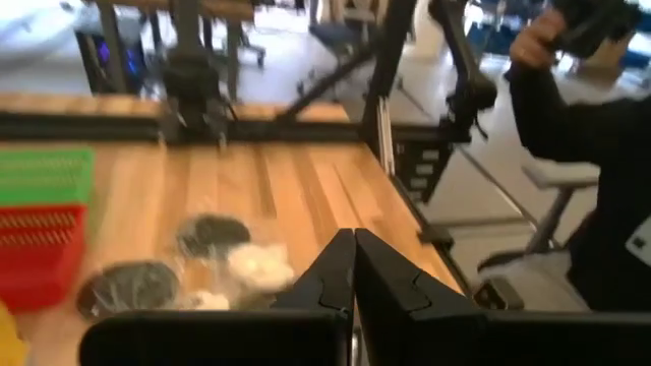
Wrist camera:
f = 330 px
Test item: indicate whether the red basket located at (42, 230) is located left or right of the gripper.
From what I can see, left.

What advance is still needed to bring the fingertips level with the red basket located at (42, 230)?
249 mm more.

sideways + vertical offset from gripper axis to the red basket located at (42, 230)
Shift 351 mm to the left and 126 mm down.

